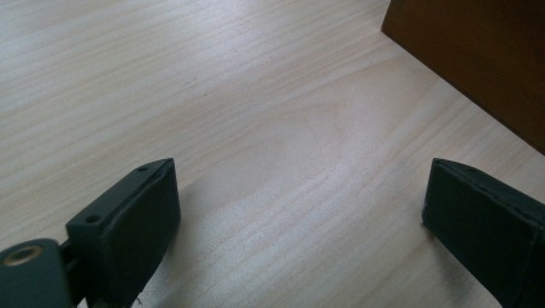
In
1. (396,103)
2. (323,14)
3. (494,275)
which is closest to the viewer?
(494,275)

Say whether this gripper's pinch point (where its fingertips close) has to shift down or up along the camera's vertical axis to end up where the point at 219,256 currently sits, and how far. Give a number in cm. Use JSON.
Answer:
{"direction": "down", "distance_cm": 3.3}

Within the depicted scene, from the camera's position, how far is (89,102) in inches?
5.37

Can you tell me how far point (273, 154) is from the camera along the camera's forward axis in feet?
0.430

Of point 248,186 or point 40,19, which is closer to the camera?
point 248,186

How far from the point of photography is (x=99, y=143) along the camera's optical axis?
12.9cm

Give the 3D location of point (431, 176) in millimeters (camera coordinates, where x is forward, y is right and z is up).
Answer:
(92, 53, -7)

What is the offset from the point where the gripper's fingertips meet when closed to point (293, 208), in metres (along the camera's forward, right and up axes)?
(0.007, -0.001, -0.016)

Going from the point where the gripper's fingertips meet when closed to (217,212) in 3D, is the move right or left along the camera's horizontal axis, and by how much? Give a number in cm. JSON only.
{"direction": "left", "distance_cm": 3.3}

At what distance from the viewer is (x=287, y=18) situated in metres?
0.169

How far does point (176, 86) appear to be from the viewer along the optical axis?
5.69 inches

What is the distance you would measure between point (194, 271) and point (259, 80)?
0.097 metres

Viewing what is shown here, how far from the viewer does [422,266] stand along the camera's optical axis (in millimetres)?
110

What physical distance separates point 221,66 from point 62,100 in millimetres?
80

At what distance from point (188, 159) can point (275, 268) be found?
0.202ft

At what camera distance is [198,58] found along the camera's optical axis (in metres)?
0.153

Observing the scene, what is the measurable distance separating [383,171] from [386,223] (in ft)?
0.080

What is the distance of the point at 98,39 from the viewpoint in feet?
0.502

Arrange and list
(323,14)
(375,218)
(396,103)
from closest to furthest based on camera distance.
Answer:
1. (375,218)
2. (396,103)
3. (323,14)

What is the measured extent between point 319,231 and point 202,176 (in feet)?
0.185

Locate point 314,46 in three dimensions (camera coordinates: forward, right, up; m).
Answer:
(0.161, 0.024, 0.062)

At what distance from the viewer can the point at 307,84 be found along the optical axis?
0.149 metres

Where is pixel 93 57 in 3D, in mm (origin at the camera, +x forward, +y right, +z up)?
(148, -96, 52)

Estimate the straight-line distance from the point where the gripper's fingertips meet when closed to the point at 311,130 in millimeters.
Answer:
32

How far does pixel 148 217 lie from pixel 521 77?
0.161 m

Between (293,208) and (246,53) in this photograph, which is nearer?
(293,208)

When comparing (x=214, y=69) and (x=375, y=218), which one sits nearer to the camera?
(x=375, y=218)
